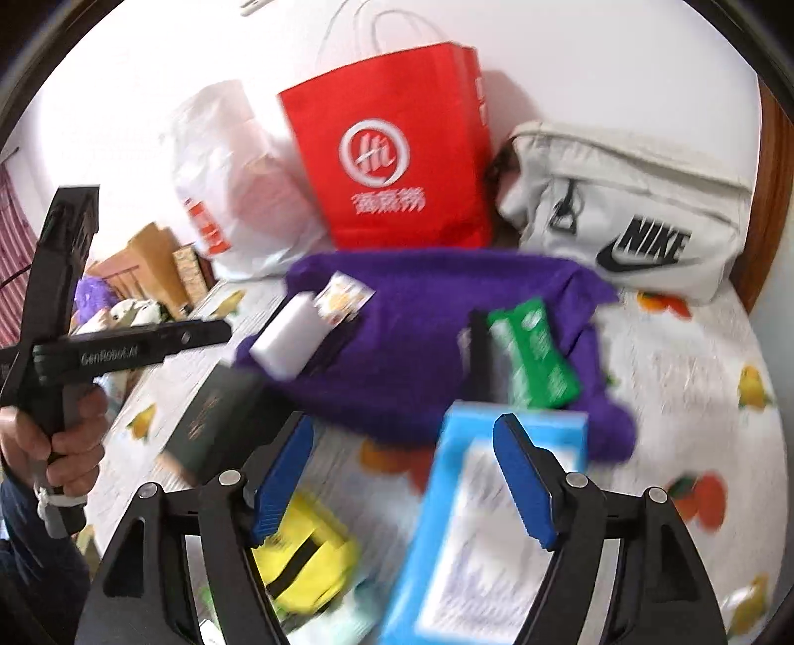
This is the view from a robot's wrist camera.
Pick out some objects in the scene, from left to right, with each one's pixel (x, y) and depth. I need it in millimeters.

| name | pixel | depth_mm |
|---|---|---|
| dark green box | [235, 411] | 218 |
| white plastic bag | [247, 215] | 360 |
| white bottle | [285, 347] | 282 |
| yellow pouch | [311, 559] | 148 |
| red paper bag | [394, 148] | 296 |
| purple towel | [396, 380] | 276 |
| green snack packet | [541, 378] | 223 |

